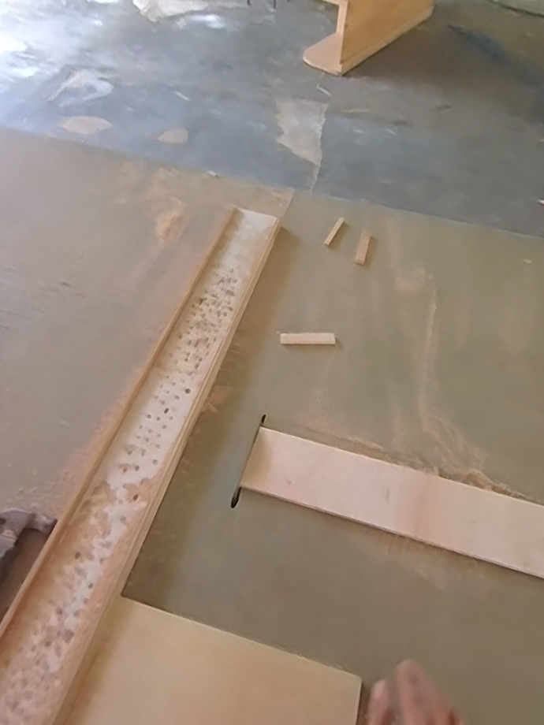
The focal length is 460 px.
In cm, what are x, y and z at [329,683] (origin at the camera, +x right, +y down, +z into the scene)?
(6.6, 37.2, 53.1)

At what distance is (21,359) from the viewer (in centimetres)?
78.6

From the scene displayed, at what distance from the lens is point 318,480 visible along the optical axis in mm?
687

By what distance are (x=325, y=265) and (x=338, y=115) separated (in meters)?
1.98

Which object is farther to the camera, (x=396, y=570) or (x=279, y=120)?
(x=279, y=120)

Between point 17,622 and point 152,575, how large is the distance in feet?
0.52

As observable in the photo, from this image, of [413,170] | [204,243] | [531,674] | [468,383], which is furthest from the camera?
[413,170]

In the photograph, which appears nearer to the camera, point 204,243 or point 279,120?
point 204,243

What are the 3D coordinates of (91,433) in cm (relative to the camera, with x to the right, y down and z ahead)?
(-27.9, 10.9, 70.7)

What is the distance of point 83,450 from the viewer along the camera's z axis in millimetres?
691

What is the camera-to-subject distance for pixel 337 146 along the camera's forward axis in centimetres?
233.2

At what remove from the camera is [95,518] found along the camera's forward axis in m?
0.63

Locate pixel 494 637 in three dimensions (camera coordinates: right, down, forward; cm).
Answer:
(28.7, 35.6, 59.1)

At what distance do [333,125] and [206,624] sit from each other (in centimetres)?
251.4

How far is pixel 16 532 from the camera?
604 millimetres

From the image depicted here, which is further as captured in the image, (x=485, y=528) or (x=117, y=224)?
(x=117, y=224)

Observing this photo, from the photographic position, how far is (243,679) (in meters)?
0.53

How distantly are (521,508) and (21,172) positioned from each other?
1.25 metres

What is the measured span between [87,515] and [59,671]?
178mm

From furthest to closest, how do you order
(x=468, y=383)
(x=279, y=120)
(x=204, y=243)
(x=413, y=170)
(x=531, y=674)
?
(x=279, y=120) → (x=413, y=170) → (x=204, y=243) → (x=468, y=383) → (x=531, y=674)

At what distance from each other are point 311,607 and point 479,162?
242.9cm

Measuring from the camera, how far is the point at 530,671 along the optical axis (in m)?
0.58

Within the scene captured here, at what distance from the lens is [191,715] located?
1.680 feet
